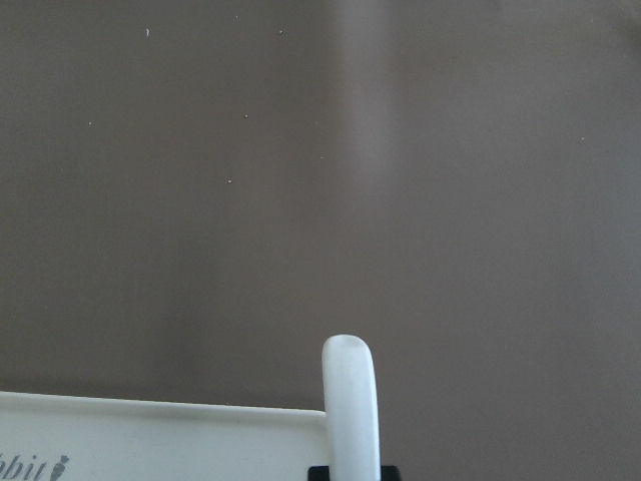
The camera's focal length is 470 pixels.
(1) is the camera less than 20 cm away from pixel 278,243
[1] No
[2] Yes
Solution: 1
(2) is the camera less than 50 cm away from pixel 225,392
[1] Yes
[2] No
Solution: 1
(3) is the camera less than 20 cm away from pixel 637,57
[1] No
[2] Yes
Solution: 1
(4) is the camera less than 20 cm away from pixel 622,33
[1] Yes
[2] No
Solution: 2
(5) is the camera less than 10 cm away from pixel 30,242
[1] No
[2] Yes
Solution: 1
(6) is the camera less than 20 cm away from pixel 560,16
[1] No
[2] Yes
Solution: 1
